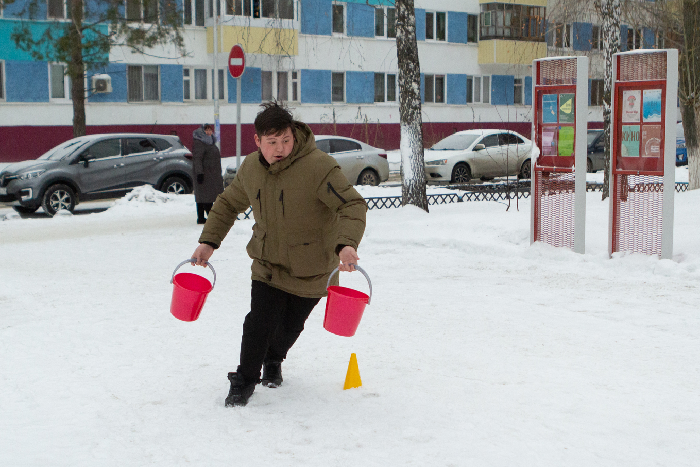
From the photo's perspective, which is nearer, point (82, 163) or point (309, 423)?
point (309, 423)

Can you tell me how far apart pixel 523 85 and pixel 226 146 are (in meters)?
15.5

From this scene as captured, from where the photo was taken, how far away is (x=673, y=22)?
19.9 meters

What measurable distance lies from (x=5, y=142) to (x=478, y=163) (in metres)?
15.4

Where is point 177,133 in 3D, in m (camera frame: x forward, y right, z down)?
(32.98, -6.18, -3.59)

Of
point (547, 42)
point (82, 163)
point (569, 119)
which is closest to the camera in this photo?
point (569, 119)

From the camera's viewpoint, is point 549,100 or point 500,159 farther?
point 500,159

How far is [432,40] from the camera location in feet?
131

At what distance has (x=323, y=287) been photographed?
5014 millimetres

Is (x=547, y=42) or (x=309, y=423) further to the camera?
(x=547, y=42)

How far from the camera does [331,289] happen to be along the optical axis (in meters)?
4.73

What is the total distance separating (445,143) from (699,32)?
349 inches

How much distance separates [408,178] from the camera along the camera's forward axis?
49.3 ft

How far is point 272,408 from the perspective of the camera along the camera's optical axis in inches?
199

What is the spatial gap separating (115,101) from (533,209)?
78.1 feet

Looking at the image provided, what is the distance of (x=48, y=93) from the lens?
3074 centimetres

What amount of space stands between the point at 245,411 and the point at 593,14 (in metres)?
40.5

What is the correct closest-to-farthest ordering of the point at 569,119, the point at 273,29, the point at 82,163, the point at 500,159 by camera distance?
the point at 569,119 → the point at 273,29 → the point at 82,163 → the point at 500,159

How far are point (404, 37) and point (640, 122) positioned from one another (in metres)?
5.53

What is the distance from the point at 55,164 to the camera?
17.0 m

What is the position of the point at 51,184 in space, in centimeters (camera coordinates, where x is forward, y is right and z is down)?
(1690, -552, -91)

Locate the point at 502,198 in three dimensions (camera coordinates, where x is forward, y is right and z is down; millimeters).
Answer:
(17912, 2928, -667)

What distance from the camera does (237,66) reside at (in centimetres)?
1558
